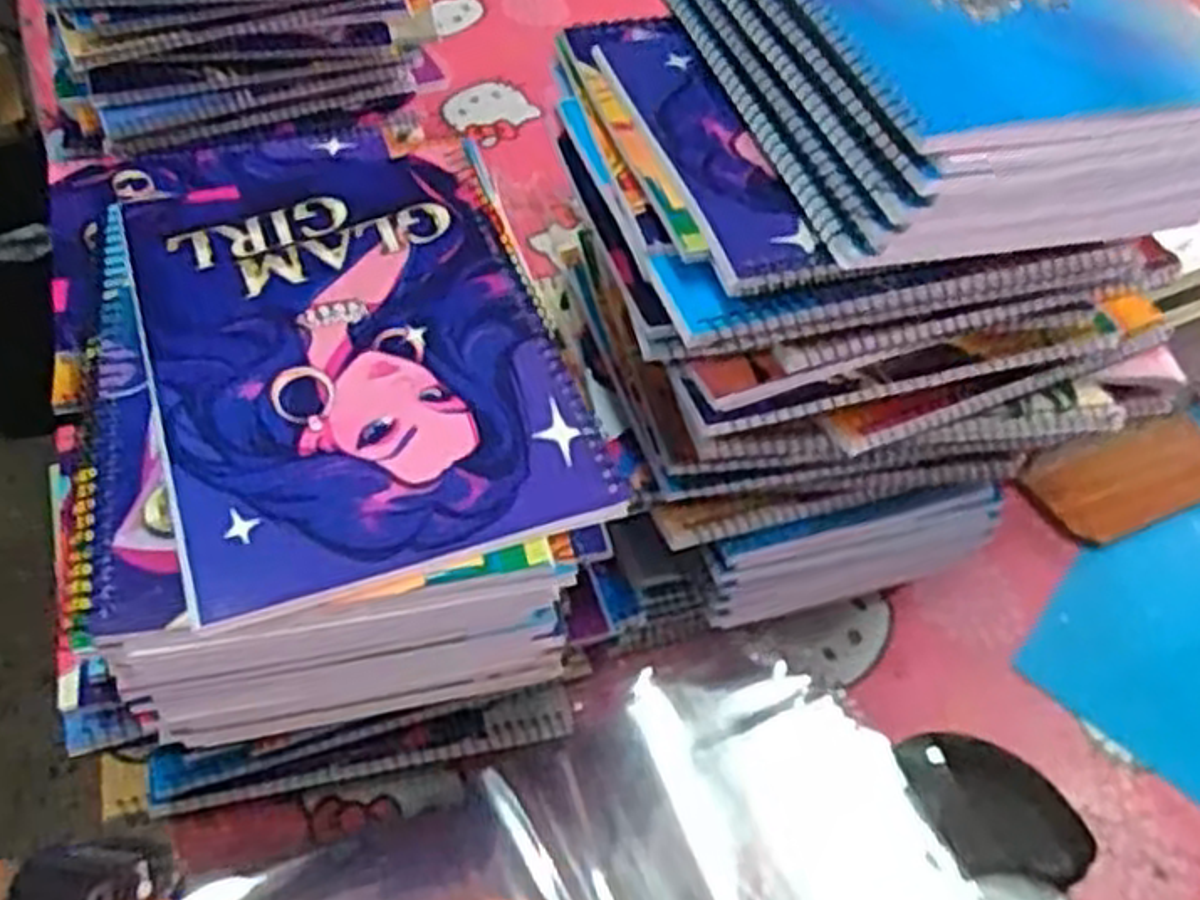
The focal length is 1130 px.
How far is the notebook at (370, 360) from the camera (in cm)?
43.2
